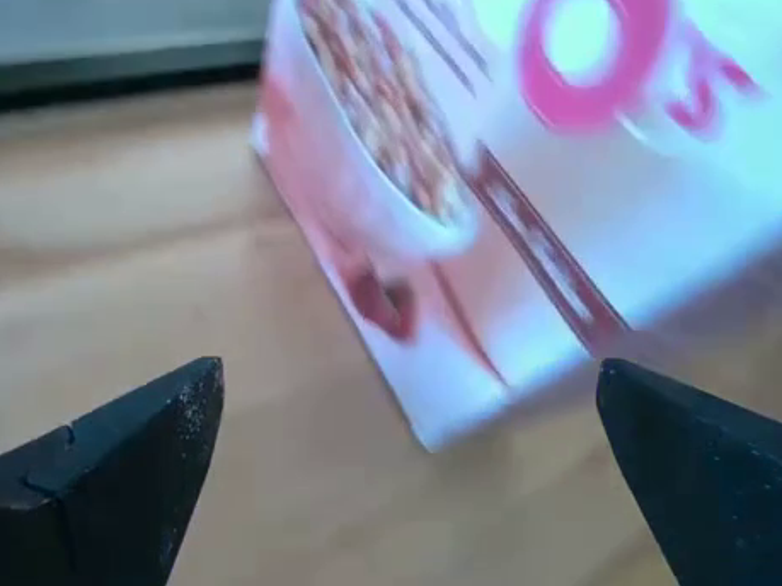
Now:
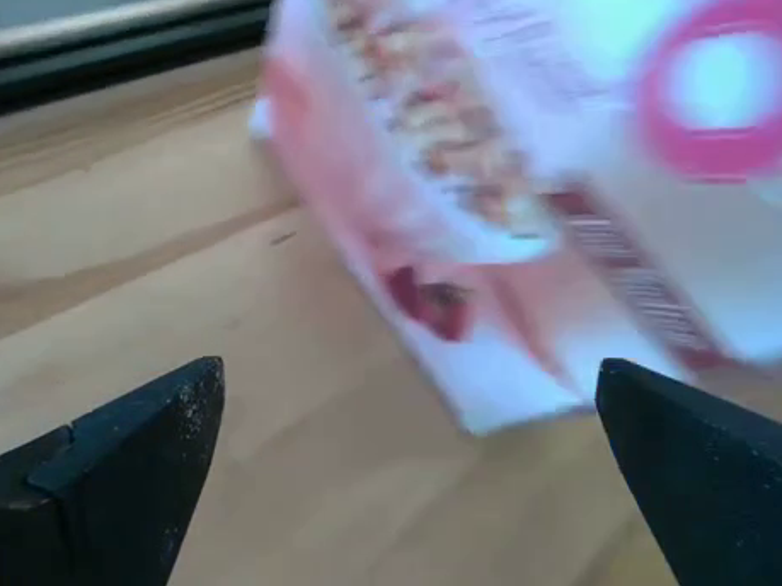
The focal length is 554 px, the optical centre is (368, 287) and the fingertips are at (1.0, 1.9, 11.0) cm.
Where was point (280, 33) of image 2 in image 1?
[273, 50]
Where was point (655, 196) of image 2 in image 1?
[549, 165]
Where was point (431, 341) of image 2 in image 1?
[385, 341]
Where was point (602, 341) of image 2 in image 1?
[521, 322]
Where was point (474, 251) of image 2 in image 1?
[418, 246]
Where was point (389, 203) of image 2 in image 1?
[352, 205]
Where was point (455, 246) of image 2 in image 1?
[403, 242]
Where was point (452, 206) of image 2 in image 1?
[398, 202]
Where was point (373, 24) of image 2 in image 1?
[340, 32]
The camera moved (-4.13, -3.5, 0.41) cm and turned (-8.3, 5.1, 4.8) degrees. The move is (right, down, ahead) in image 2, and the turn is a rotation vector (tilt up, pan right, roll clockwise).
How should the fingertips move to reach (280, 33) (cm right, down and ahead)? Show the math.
In image 1: (273, 50)
Lens distortion: small
With the camera's turn undone = (273, 50) rotated by (8.3, -5.1, -4.8) degrees = (186, -46)
Disparity in x = 186 − 280 = -94 px
Pixels from centre = 186 − 368 = -182 px
Depth = (focal length × move right − pixels from centre × move ahead) / disparity = (554 × (-4.13) − (-182) × 0.41) / (-94) = (-2288.02 − (-74.62)) / (-94) = -2213.4 / (-94) = 23.5 cm
Right of the camera = (x − centre x) × depth / focal length = (280 − 368) × 23.5 / 554 = -3.7 cm
Down from the camera = (y − centre y) × depth / focal length = (33 − 287) × 23.5 / 554 = -10.8 cm
Offset = (right, down, depth) − fingertips = (-3.7, -10.8, 23.5) − (1.0, 1.9, 11.0) = (-4.7, -12.7, 12.5) cm
Between the fingers? no
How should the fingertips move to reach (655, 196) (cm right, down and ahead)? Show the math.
In image 1: (549, 165)
Lens distortion: small
With the camera's turn undone = (549, 165) rotated by (8.3, -5.1, -4.8) degrees = (488, 68)
Disparity in x = 488 − 655 = -167 px
Pixels from centre = 488 − 368 = 120 px
Depth = (focal length × move right − pixels from centre × move ahead) / disparity = (554 × (-4.13) − 120 × 0.41) / (-167) = (-2288.02 − 49.2) / (-167) = -2337.22 / (-167) = 14.0 cm
Right of the camera = (x − centre x) × depth / focal length = (655 − 368) × 14.0 / 554 = 7.3 cm
Down from the camera = (y − centre y) × depth / focal length = (196 − 287) × 14.0 / 554 = -2.3 cm
Offset = (right, down, depth) − fingertips = (7.3, -2.3, 14.0) − (1.0, 1.9, 11.0) = (6.3, -4.2, 3.0) cm
Between the fingers? no
